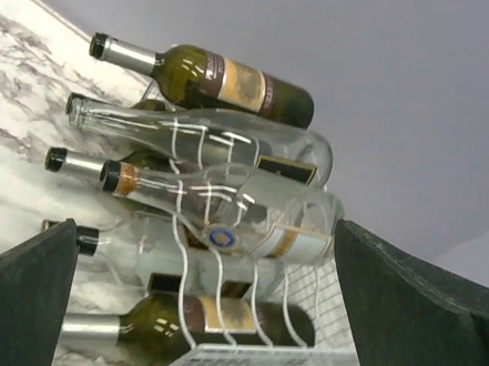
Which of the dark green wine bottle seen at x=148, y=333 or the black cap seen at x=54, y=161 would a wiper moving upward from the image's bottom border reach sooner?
The dark green wine bottle.
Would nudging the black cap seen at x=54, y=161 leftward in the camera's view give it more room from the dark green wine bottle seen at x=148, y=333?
Yes.
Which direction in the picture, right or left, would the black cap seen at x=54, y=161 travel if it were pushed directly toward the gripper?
Right.
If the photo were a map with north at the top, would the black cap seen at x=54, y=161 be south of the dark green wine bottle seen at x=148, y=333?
No.
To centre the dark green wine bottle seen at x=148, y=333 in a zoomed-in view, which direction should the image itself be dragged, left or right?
Right.
